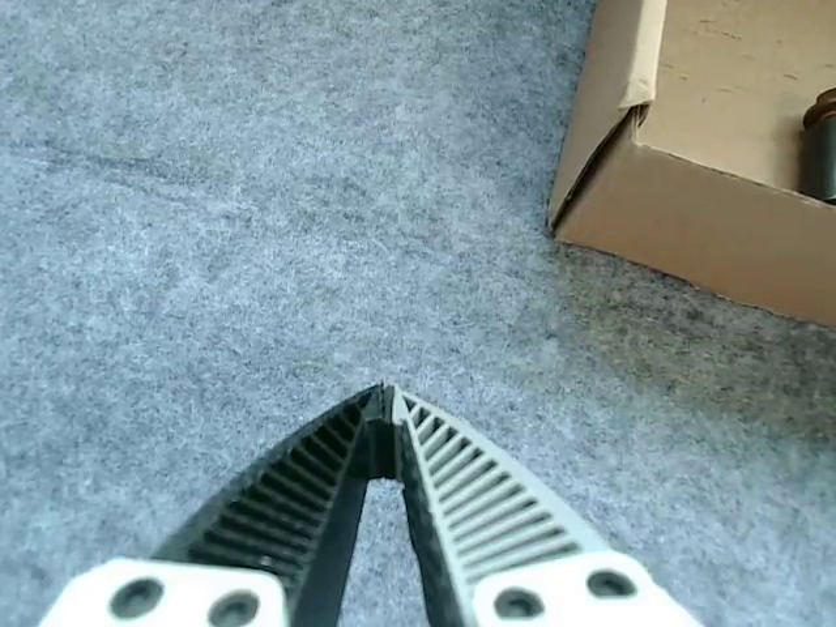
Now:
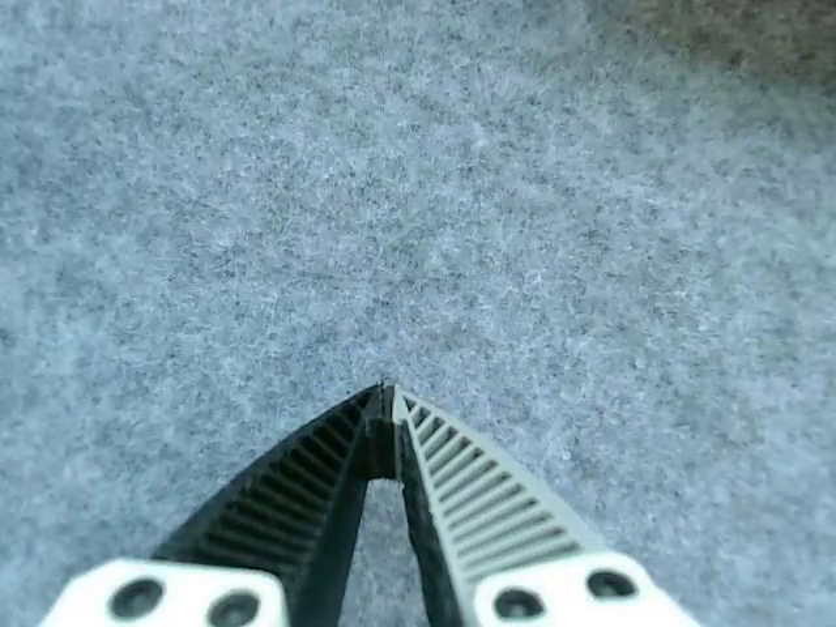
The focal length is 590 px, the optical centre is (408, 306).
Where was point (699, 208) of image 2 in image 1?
[643, 510]
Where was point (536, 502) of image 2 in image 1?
on the gripper
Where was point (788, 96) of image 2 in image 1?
[711, 421]
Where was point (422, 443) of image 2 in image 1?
on the gripper
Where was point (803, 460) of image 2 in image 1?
out of view
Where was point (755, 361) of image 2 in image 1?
out of view
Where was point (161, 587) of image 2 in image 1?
on the gripper
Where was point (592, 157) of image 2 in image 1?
[557, 460]
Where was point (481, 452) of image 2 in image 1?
on the gripper
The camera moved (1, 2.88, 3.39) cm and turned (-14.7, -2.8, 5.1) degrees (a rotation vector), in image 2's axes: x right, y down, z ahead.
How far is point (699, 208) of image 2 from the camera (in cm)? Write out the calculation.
Match in image 1: (643, 510)
Lens distortion: small
With the camera's turn undone = (643, 510) rotated by (14.7, 2.8, -5.1) degrees = (675, 332)
Disparity in y = 332 - 208 = 124 px
Pixels from centre = 332 - 306 = 26 px
Depth = (focal length * move down - pixels from centre * move ahead) / disparity = (590 * 2.88 - 26 * 3.39) / 124 = (1699.2 - 88.14) / 124 = 1611.06 / 124 = 13.0 cm
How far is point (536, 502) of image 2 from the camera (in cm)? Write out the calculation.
Match in image 1: it moves with the camera, so can't triangulate
Depth by eye ~ 9.1 cm
